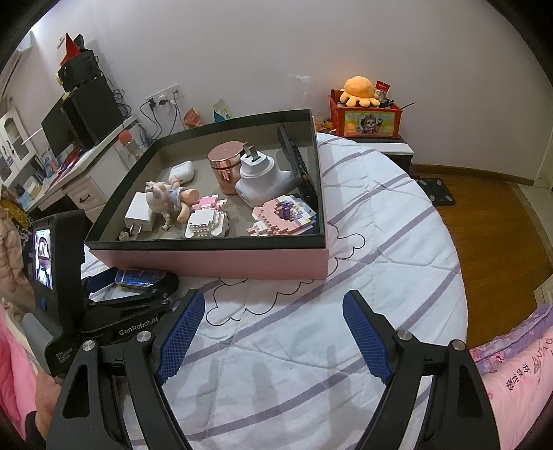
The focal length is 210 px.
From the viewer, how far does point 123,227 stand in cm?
26.4

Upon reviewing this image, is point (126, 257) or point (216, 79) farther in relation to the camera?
point (216, 79)

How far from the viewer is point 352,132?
2.852ft

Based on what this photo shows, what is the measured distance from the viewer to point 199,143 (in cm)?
33.0

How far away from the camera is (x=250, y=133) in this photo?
1.022ft

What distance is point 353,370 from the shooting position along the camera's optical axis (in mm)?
127

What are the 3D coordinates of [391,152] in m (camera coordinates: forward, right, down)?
(0.792, 0.530, -0.381)

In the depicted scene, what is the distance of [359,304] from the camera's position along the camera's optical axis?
95mm

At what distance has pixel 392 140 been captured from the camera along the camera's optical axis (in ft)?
2.749

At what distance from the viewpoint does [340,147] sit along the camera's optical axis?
29.1cm

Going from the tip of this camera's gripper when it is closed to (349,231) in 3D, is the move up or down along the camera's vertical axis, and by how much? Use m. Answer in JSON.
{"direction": "up", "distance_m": 0.043}

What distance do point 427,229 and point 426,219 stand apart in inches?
0.59

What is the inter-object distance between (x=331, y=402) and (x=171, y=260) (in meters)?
0.180

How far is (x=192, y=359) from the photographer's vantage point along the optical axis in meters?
0.154

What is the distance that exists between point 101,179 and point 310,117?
41.69 inches

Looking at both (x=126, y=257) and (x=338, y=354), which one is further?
(x=126, y=257)

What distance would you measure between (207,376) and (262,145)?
0.320m

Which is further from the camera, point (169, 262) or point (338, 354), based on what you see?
point (169, 262)

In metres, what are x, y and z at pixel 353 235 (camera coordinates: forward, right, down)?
(0.198, 0.079, -0.002)

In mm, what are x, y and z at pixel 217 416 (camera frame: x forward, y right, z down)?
(120, -43, 140)

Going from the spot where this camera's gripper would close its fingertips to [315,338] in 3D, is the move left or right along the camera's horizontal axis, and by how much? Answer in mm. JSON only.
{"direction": "right", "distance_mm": 32}

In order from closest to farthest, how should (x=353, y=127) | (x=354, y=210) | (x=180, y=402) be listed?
(x=180, y=402) < (x=354, y=210) < (x=353, y=127)

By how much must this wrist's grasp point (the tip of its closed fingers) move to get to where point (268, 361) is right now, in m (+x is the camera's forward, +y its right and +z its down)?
(0.015, -0.004, 0.059)

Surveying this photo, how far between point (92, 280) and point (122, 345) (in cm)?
20.5

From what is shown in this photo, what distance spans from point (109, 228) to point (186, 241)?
0.591 ft

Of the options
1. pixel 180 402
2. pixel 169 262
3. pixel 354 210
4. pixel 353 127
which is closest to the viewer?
pixel 180 402

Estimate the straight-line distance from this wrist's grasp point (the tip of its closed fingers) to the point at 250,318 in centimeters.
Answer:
5.5
